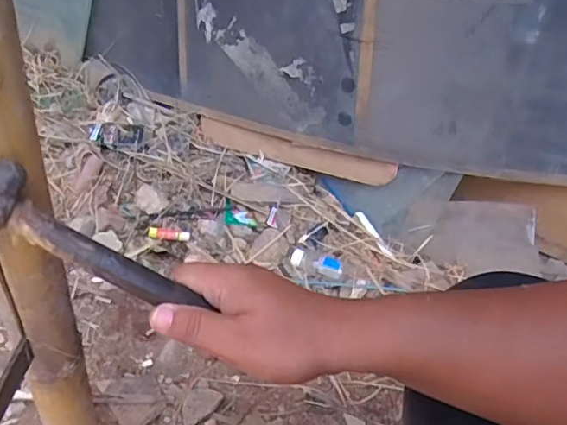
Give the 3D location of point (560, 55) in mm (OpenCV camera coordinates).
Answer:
(409, -232, 783)

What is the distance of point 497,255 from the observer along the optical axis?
3.118ft

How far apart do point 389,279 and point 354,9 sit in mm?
455

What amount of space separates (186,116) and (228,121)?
11.1 cm

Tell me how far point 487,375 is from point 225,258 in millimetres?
681

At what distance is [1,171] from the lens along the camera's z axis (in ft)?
0.968

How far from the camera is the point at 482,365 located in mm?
322

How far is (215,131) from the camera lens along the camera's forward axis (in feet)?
3.717

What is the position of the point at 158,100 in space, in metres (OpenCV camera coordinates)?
(-0.280, -0.251, 1.198)

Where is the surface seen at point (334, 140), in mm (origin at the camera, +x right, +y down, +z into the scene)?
(92, -131, 968)

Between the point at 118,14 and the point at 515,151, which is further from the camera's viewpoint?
the point at 118,14

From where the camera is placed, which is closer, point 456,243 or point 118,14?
point 456,243

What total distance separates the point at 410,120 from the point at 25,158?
0.697 metres

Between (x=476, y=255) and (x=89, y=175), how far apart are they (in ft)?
2.395

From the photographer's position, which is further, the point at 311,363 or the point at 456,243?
the point at 456,243

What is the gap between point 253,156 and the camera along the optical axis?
3.605 ft

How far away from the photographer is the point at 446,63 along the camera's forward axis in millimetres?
839

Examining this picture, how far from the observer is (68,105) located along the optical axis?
1.172 m

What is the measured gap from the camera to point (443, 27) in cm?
80.8

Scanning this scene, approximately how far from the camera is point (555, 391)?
311mm

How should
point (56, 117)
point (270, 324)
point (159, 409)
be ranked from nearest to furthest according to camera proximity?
1. point (270, 324)
2. point (159, 409)
3. point (56, 117)

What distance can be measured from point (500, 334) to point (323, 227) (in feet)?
2.257

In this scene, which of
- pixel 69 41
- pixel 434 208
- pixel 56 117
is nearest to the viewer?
pixel 434 208
